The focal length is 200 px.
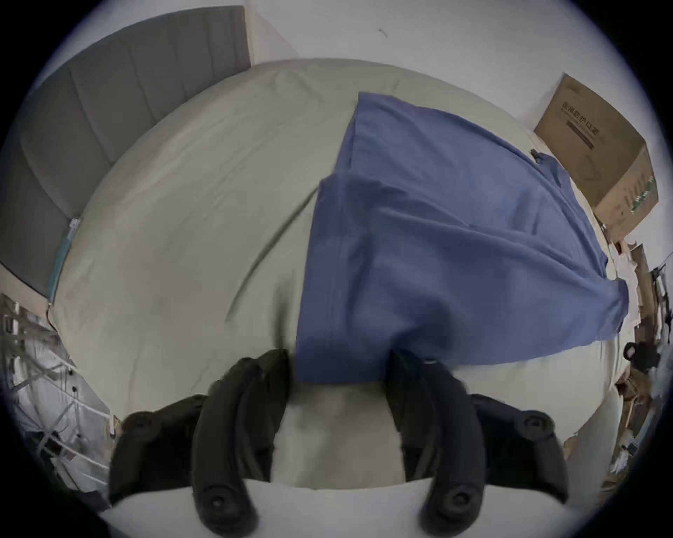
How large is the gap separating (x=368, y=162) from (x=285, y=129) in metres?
0.10

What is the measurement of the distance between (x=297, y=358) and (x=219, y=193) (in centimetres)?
13.8

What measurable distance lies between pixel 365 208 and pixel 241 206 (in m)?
0.09

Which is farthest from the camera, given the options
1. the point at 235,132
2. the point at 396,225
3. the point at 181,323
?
the point at 235,132

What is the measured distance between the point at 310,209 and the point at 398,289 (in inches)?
3.06

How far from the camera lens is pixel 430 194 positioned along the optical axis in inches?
5.79

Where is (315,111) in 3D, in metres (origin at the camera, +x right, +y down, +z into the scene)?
(-0.025, -0.189, 0.188)

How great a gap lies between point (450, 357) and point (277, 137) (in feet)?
0.78

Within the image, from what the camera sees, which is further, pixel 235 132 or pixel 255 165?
pixel 235 132

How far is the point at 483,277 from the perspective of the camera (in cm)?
12.1

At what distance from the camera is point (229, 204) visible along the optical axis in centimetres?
13.2

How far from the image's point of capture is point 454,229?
0.437 feet

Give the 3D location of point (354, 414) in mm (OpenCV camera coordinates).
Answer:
(10, 78, 89)

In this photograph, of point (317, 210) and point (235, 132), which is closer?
point (317, 210)

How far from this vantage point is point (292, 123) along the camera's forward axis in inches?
6.93

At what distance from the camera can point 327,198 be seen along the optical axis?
134 millimetres

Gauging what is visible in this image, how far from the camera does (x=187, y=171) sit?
0.15m

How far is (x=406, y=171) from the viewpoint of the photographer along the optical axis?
0.16 m

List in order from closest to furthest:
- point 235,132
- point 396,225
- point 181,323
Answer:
point 181,323 → point 396,225 → point 235,132

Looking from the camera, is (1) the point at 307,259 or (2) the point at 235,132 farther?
(2) the point at 235,132

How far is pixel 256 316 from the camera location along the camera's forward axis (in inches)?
4.11

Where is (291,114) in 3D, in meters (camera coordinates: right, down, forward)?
(-0.054, -0.184, 0.185)
